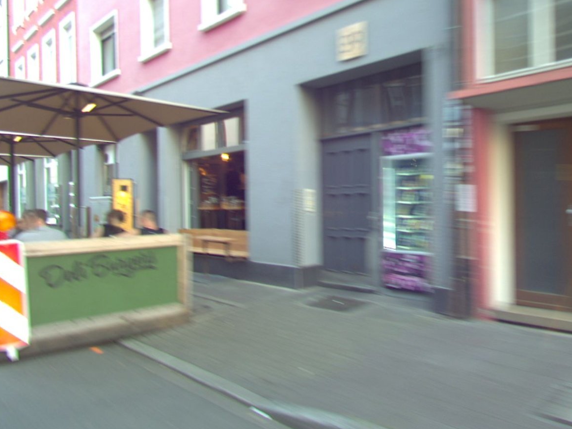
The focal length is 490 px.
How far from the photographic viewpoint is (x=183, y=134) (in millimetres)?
11520

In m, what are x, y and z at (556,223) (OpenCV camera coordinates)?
(2.86, 0.09, 4.88)

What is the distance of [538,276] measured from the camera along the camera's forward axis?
5024mm

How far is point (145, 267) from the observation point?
612 centimetres

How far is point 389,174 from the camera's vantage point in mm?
6860

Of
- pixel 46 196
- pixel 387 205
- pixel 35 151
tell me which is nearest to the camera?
pixel 387 205

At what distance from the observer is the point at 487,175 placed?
5.10 meters

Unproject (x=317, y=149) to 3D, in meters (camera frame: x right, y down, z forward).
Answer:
(0.52, -1.03, 7.96)

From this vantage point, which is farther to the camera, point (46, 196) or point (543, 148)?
point (46, 196)

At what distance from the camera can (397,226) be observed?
22.9ft

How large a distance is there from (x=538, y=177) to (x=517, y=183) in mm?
263

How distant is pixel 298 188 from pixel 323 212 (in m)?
0.58

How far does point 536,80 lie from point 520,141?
1.05 m

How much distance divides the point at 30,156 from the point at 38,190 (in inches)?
305

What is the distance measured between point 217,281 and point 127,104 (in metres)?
3.53

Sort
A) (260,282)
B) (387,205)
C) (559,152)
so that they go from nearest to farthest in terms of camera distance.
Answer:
(559,152)
(387,205)
(260,282)

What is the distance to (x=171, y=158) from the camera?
11.4m

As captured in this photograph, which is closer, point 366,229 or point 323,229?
point 366,229

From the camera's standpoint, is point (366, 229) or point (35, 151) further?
point (35, 151)

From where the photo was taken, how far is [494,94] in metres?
4.71

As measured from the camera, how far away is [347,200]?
7531 millimetres

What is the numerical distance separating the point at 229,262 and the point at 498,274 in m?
5.33

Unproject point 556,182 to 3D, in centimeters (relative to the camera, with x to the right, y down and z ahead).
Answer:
(286, -33, 489)
